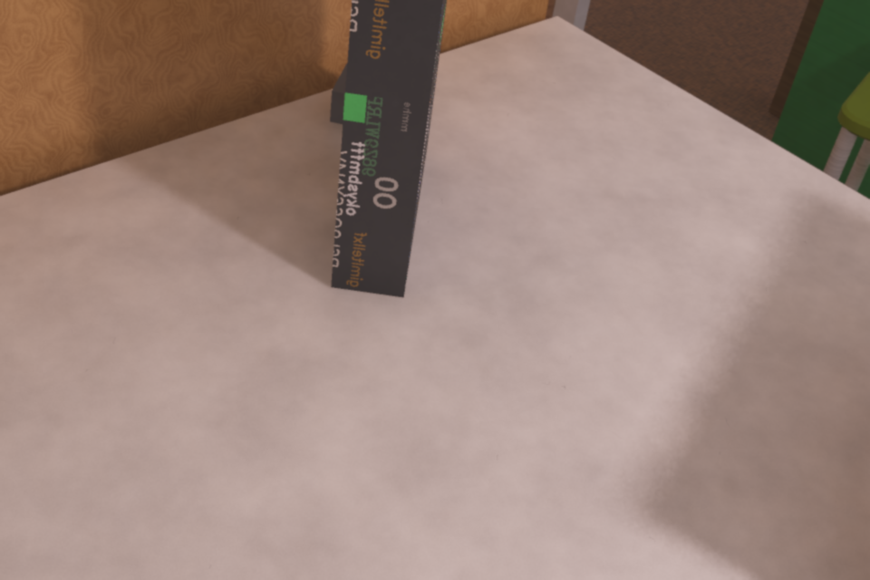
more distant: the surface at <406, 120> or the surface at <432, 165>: the surface at <432, 165>
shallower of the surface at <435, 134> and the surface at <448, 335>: the surface at <448, 335>
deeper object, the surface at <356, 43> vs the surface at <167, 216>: the surface at <167, 216>
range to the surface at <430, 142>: 935 millimetres
